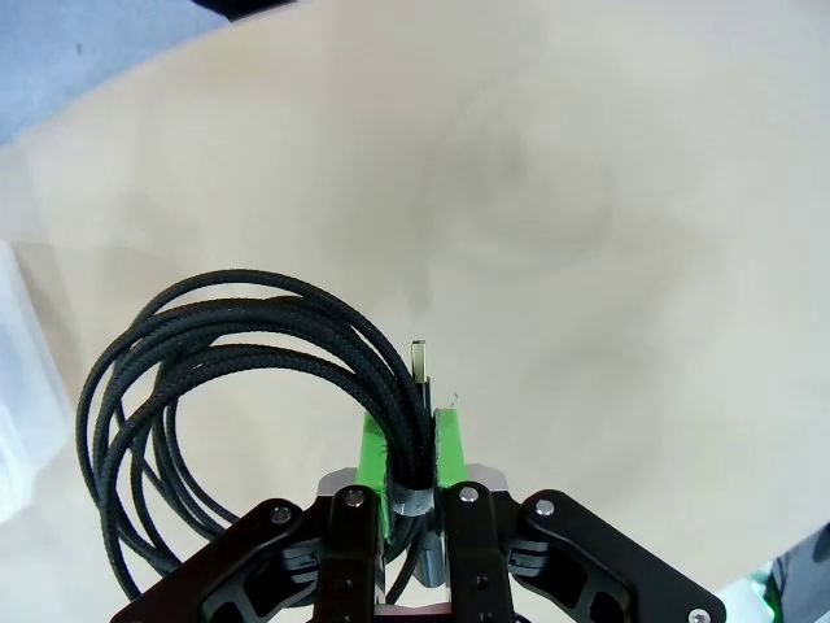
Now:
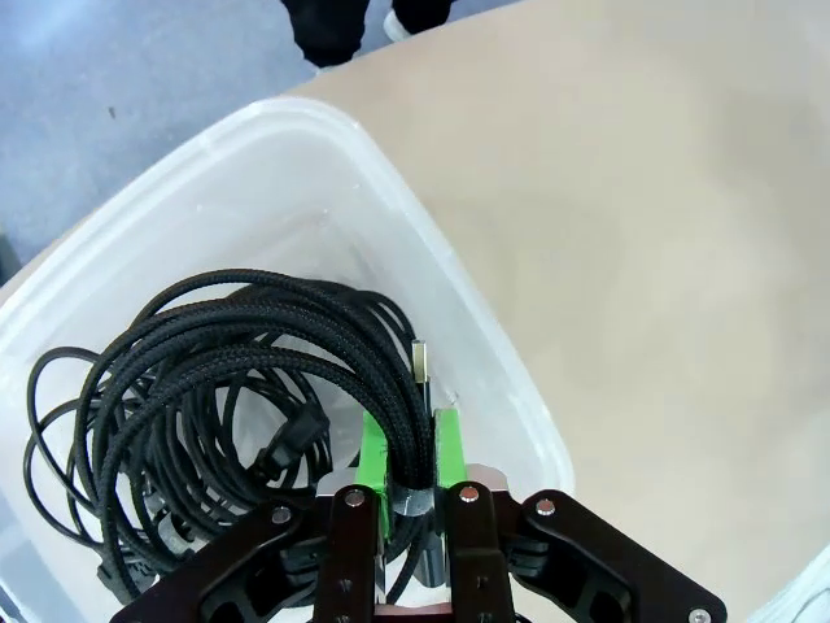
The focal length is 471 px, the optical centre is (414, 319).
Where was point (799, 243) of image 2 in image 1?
[475, 343]
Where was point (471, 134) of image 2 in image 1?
[93, 191]
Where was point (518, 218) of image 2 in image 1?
[112, 269]
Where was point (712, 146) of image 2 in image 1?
[344, 211]
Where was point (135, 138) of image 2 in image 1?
[92, 76]
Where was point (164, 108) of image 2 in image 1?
[121, 52]
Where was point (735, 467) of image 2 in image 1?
hidden
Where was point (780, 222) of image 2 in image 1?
[440, 313]
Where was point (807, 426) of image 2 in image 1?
hidden
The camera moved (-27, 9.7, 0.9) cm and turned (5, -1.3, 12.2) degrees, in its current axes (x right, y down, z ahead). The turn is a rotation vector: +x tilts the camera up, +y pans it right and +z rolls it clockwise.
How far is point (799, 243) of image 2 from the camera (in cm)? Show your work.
Match in image 1: (475, 343)
Lens distortion: too large to triangulate
Estimated depth ≈ 29.6 cm
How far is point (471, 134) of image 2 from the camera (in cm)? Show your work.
Match in image 1: (93, 191)
Lens distortion: too large to triangulate
Estimated depth ≈ 27.5 cm
